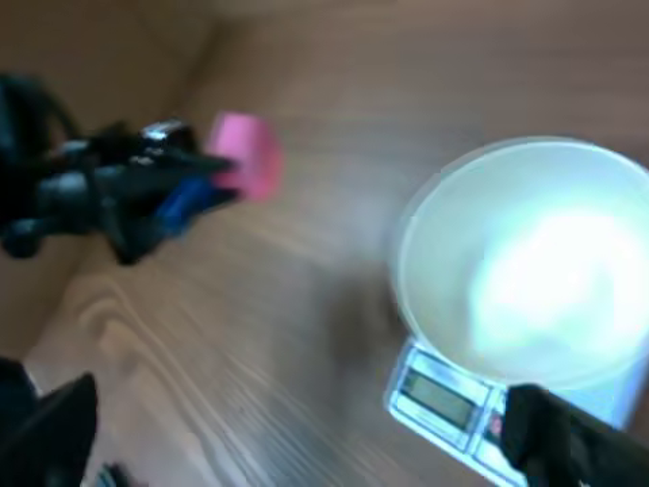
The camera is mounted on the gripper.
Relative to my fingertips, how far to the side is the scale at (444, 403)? Right by 0.108 m
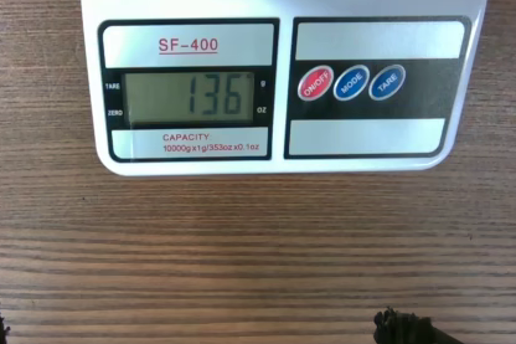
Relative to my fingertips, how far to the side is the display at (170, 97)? Left by 0.012 m
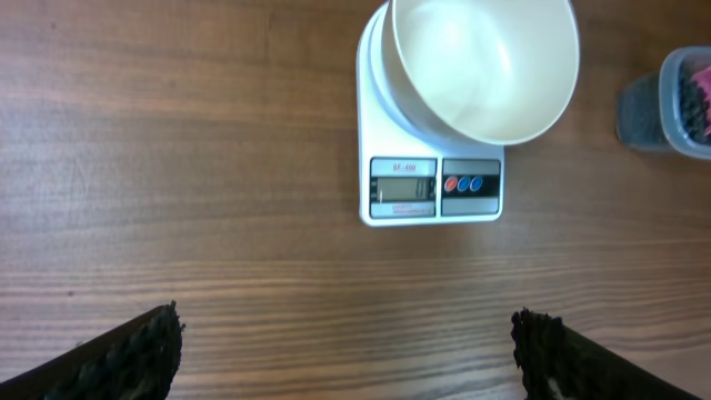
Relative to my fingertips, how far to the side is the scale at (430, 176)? Right by 0.070 m
